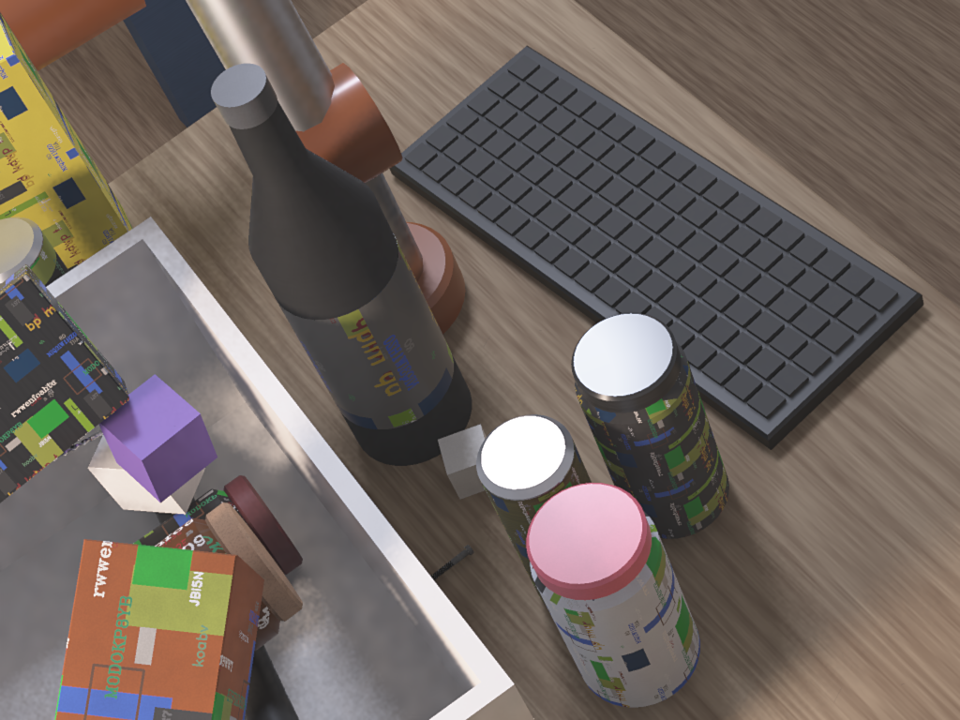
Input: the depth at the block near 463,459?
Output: 129 centimeters.
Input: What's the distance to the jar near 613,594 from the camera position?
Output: 110 centimeters.
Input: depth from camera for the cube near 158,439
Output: 119 centimeters.
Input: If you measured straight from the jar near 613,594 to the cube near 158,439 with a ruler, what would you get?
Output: 27 centimeters.
